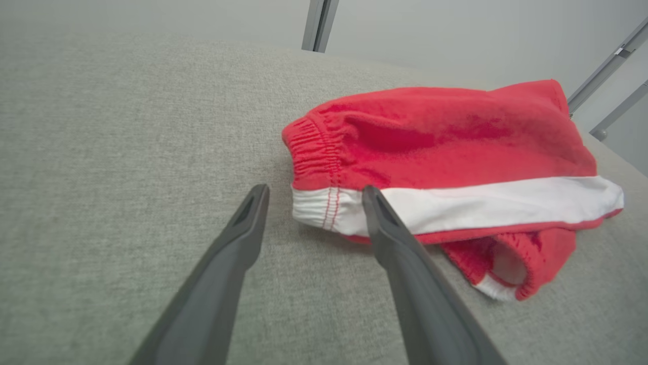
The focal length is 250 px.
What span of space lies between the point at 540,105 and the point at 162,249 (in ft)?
0.74

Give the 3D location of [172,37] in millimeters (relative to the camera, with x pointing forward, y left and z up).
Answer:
(251, 157, 145)

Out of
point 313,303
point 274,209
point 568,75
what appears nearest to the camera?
point 313,303

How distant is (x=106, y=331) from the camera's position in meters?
0.08

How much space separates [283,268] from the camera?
115 millimetres

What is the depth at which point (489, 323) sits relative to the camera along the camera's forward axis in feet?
0.41

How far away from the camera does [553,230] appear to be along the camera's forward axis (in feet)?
0.45

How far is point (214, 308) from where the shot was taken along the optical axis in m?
0.06

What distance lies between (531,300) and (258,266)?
0.513 ft

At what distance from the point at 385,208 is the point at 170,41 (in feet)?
0.91

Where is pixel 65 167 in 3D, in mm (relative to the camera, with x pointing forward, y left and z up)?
(119, 131, 4)

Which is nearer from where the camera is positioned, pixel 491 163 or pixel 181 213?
pixel 181 213

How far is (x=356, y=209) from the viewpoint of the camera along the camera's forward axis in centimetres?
11.3

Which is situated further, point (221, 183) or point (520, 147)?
point (520, 147)

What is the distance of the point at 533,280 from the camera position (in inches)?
4.55

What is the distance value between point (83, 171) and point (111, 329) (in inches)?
3.20

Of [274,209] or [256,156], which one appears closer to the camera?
[274,209]

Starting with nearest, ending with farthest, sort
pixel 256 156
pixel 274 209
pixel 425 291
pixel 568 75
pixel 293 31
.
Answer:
pixel 425 291, pixel 274 209, pixel 256 156, pixel 293 31, pixel 568 75

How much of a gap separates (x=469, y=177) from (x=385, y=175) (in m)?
0.05

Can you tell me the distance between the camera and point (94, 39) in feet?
0.70

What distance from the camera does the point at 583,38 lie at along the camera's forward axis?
28.34 inches

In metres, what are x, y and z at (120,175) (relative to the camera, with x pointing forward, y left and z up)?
(0.124, 0.104, 0.000)

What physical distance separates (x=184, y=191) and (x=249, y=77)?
134 mm
